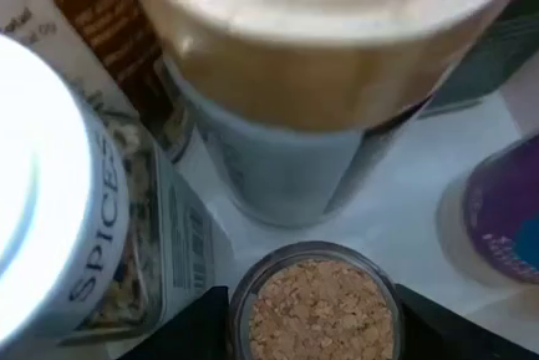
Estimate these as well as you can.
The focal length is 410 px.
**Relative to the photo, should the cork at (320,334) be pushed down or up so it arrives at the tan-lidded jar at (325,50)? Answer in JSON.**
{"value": "up"}

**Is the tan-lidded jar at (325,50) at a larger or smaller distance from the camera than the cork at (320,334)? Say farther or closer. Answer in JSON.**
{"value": "closer"}

